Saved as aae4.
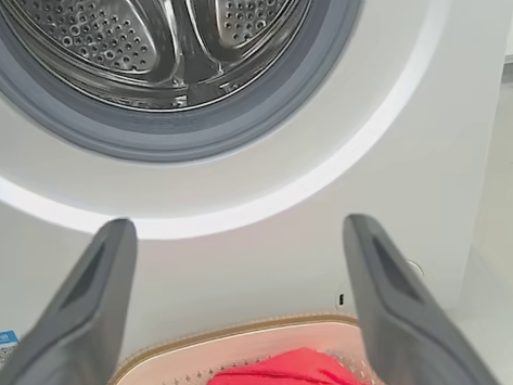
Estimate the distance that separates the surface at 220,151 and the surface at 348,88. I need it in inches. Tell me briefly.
Looks like 5.3 inches.
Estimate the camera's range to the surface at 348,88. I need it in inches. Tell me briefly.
About 19.3 inches from the camera.
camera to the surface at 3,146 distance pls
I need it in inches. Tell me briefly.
Its depth is about 18.1 inches.
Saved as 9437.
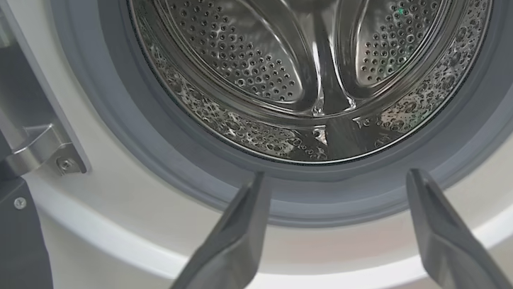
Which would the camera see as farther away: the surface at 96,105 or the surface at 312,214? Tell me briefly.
Probably the surface at 312,214.
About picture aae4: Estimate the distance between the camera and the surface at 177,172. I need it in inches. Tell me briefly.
20.1 inches.
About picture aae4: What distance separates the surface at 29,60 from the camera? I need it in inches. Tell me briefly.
It's 16.9 inches away.
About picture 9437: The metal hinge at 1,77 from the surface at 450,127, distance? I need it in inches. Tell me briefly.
It comes to 12.5 inches.
